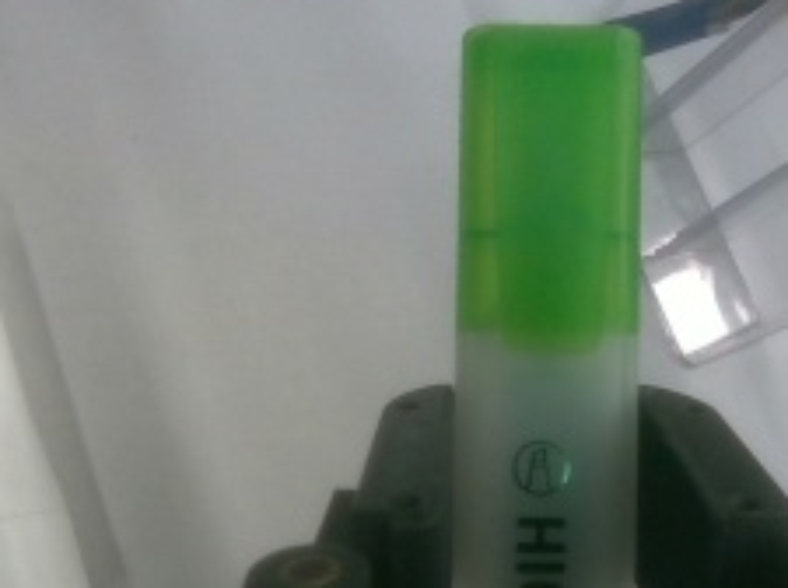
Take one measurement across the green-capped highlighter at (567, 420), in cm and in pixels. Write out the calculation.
Physical span ≈ 1.9 cm
Edges: (457, 418), (636, 422)
Apparent span = √((636 - 457)² + (422 - 418)²) = 179 px
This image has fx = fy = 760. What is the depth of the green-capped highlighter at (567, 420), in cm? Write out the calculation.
Distance = focal length · physical span / apparent span = 760 · 1.9 / 179 = 8.1 cm
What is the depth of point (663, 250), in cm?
26.3
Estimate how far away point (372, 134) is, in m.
0.229
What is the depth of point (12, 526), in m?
0.130
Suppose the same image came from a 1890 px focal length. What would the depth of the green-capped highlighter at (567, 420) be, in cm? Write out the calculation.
Distance = focal length · physical span / apparent span = 1890 · 1.9 / 179 = 20.1 cm
